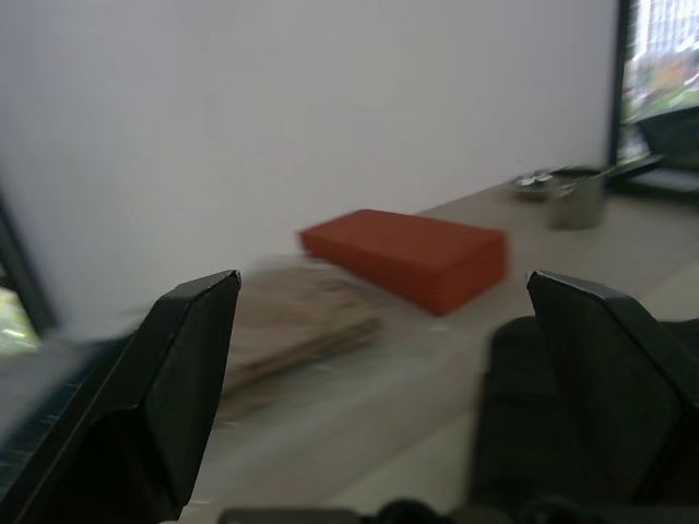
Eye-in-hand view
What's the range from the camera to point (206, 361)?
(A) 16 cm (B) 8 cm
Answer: (B)
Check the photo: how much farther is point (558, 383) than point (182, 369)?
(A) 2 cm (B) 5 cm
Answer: (A)
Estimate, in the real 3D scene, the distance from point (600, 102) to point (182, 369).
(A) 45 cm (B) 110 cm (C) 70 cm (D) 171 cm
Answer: (B)
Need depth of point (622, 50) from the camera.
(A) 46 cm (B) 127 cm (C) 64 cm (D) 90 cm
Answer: (D)
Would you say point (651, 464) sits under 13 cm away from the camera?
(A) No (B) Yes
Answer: (B)
